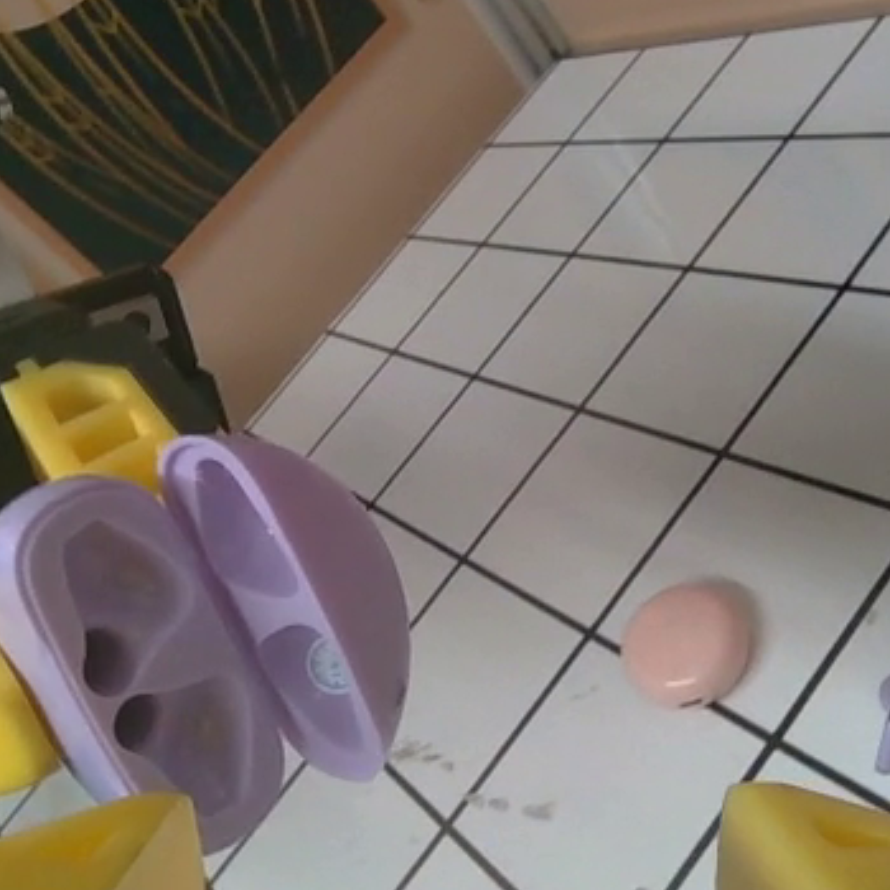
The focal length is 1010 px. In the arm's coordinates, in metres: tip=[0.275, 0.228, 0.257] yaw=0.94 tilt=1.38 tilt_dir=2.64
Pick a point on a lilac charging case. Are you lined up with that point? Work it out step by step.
Lilac charging case: pixel (202, 626)
Going straight down, the gripper lands: below the picture
Offset right in the picture ≈ -0.031 m
Offset up in the picture ≈ 0.033 m
Picture right, in the arm's axes = (cos(yaw), sin(yaw)) = (cos(0.94), sin(0.94)) = (0.590, 0.808)
Picture up, in the arm's axes = (-sin(yaw), cos(yaw)) = (-0.808, 0.590)
Move = offset right × picture right + offset up × picture up = -0.031 × (0.590, 0.808) + 0.033 × (-0.808, 0.590) = (-0.045, -0.006) m
Target = tip + move = (0.275, 0.228) + (-0.045, -0.006) = (0.230, 0.222) m
Length of the move = √((-0.045)² + (-0.006)²) = 0.045 m
Lined up (within 0.02 m)? 0.045 ≥ 0.02, so no
